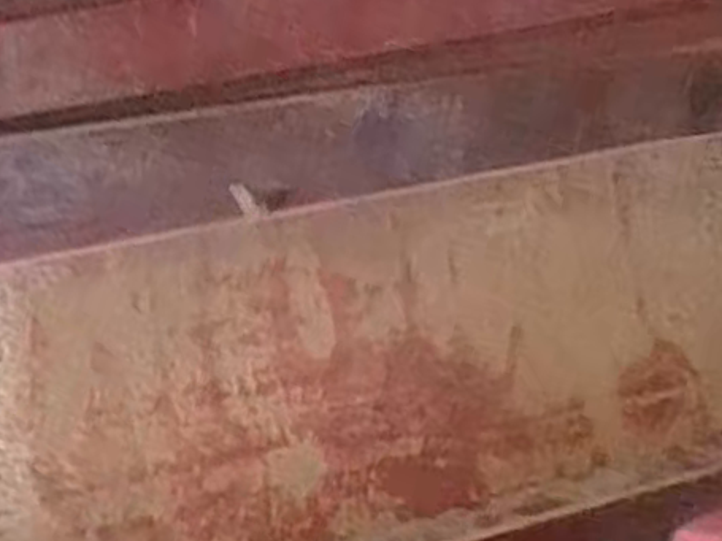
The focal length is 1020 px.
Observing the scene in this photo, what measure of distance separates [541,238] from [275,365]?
161 millimetres

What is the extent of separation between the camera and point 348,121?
53.2 centimetres

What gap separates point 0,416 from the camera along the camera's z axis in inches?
21.42

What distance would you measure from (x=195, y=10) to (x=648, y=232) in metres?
0.274

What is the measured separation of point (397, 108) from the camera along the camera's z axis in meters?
0.530

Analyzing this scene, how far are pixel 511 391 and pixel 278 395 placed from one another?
123 millimetres

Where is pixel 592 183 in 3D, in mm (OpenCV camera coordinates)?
(128, -48, 568)

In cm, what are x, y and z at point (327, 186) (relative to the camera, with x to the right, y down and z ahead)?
(-1.8, -4.5, 54.2)

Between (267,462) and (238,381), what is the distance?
4.6 cm

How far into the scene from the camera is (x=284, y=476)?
0.530 meters

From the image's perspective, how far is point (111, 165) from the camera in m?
0.543

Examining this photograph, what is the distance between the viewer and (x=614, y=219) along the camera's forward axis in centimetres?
56.6

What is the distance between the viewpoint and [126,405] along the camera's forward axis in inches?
21.38

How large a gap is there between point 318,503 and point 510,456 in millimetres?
102

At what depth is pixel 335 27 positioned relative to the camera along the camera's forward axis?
535mm

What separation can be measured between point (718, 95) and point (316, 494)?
0.294 metres

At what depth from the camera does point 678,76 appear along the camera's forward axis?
53.2 cm

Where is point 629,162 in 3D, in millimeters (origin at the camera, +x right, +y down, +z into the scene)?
(149, -60, 571)
